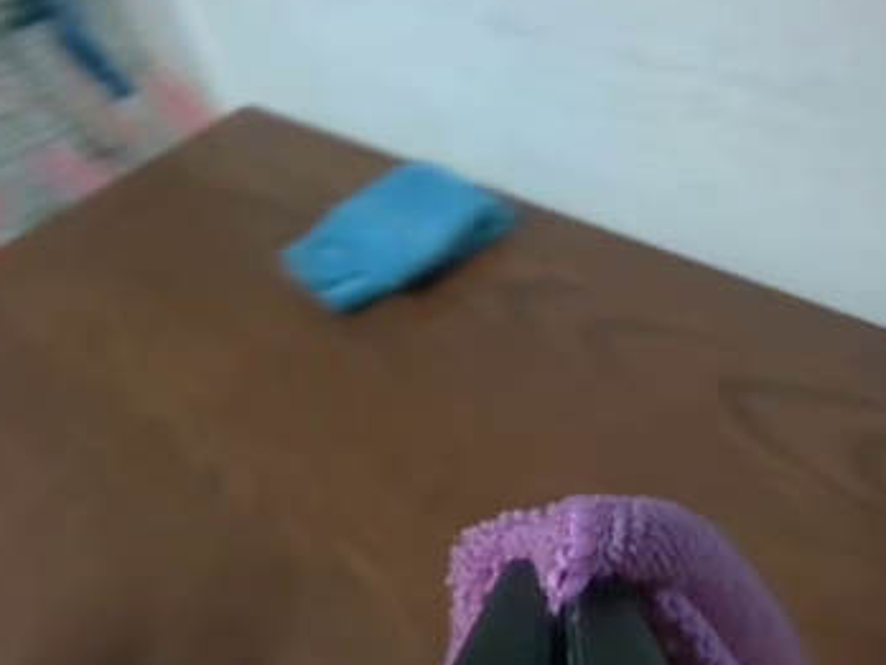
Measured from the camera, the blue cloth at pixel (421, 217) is 27 in away.
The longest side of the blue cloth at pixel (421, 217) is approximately 6 in.
